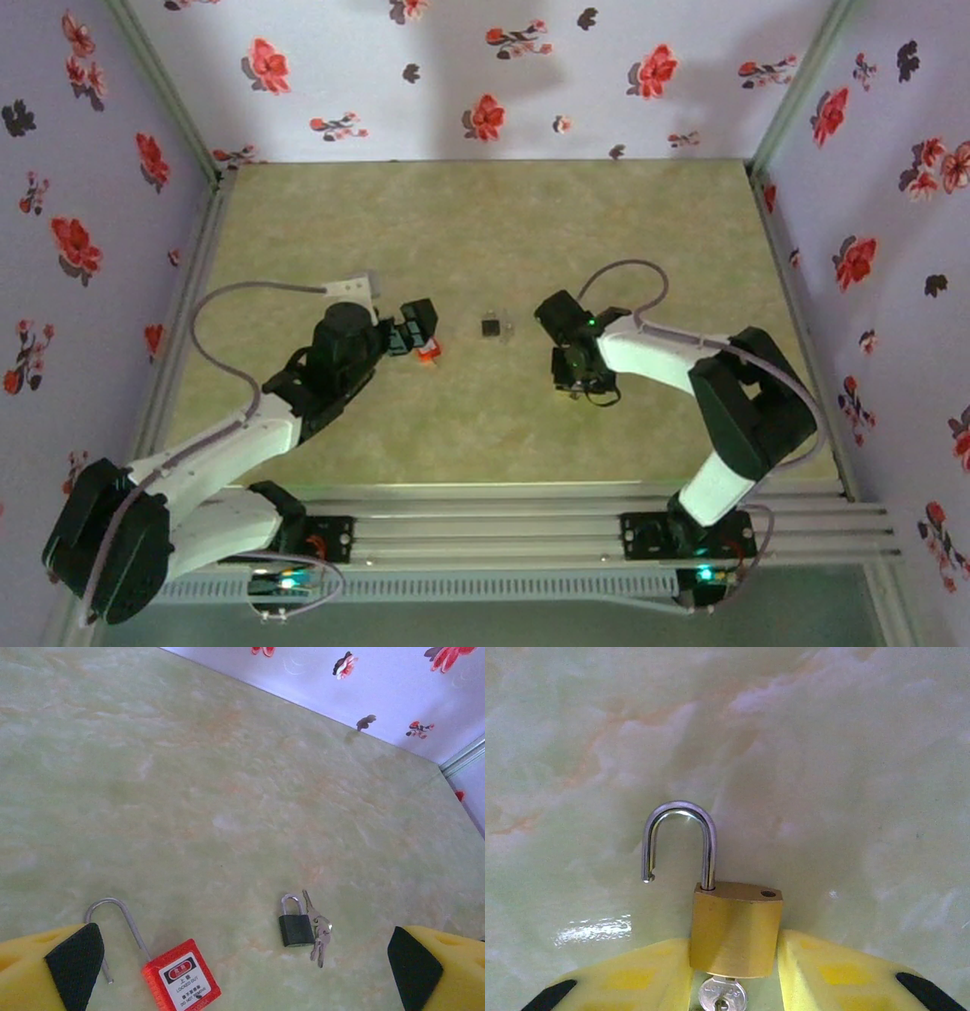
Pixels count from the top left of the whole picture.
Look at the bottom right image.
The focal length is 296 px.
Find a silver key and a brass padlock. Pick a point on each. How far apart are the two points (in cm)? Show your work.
Silver key: at (721, 997), depth ~ 9.1 cm
Brass padlock: at (736, 926), depth ~ 8.0 cm
Difference across the image ~ 2.6 cm
Depth difference = 9.1 - 8.0 = 1.1 cm
Total distance = sqrt(difference across the image**2 + depth difference**2) = sqrt(2.6**2 + 1.1**2) = 2.8 cm
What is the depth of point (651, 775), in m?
0.082
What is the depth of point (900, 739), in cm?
8.1
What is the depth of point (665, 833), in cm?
8.5
